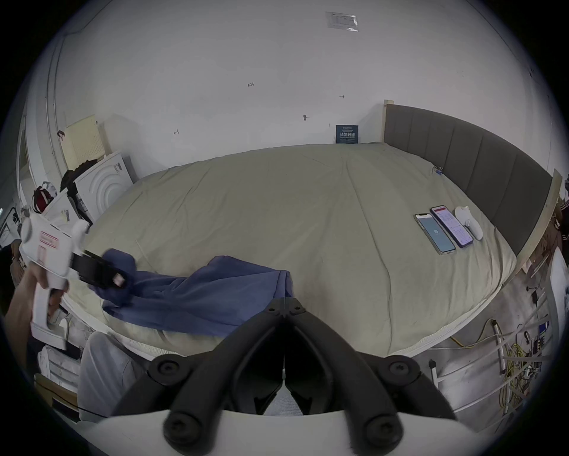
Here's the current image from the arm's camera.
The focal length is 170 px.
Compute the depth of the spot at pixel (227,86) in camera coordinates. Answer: 83.1 cm.
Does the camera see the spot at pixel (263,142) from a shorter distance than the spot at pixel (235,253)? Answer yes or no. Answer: No.
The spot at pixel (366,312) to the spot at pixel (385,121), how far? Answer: 124.8 cm.
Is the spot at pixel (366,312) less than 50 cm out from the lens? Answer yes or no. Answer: Yes.
